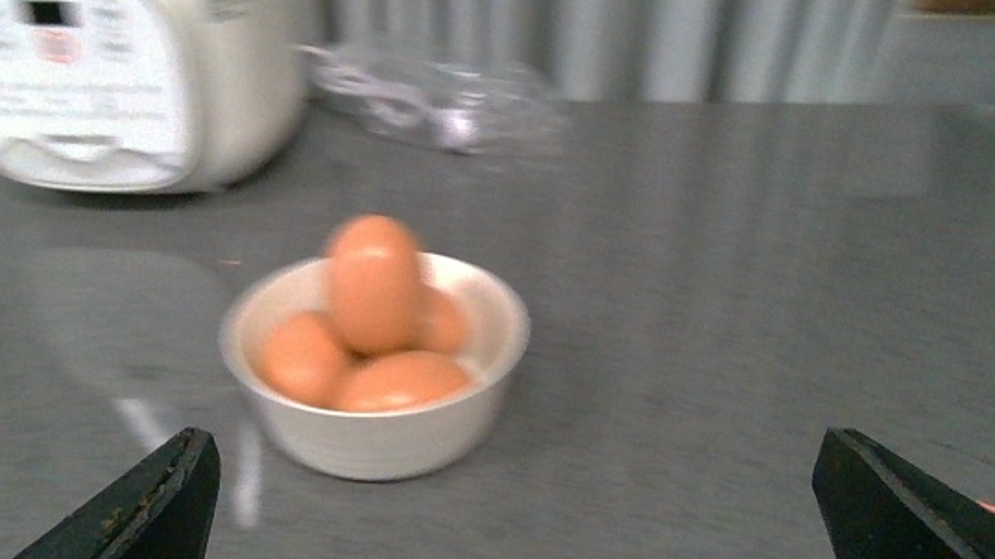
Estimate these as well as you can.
Query: how far to the bowl at 316,438 from the fingertips
Report lengths in millimeters.
Result: Looks like 184 mm.
Query: Is the top egg at 373,281 left or right of the gripper, and by how much (millimeters)?
Result: Estimate: 36 mm to the left.
Query: How much reach is still needed along the approach axis to get level with the top egg at 373,281 (millimeters)?
Result: 173 mm.
